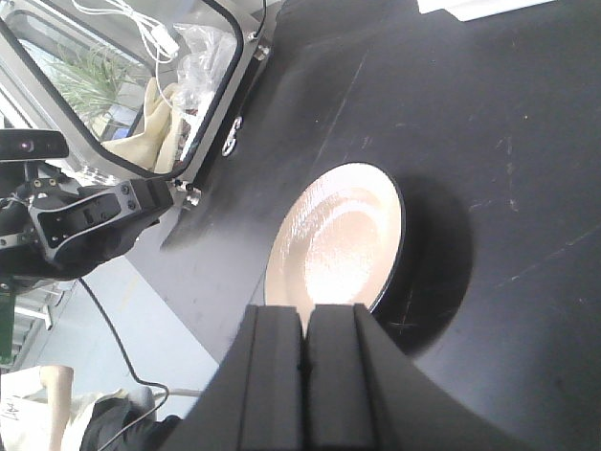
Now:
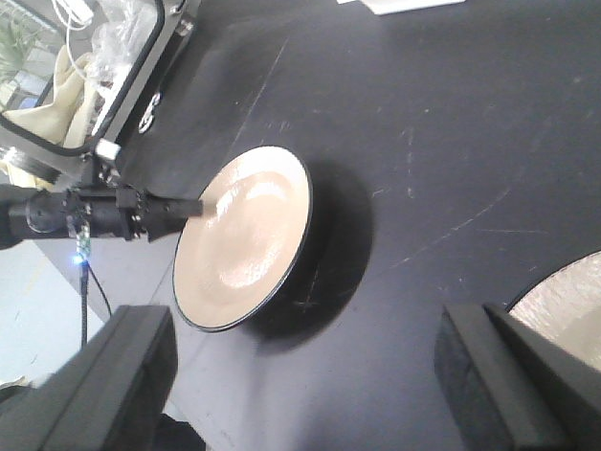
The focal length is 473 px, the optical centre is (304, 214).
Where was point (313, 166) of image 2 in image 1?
[402, 180]
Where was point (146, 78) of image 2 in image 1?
[228, 104]
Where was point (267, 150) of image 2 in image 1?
[351, 167]
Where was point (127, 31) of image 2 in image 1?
[209, 60]
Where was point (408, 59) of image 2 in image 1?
[500, 64]
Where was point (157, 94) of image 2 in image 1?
[238, 118]
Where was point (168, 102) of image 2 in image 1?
[249, 125]
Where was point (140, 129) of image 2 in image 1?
[223, 152]
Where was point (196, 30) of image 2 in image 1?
[273, 53]
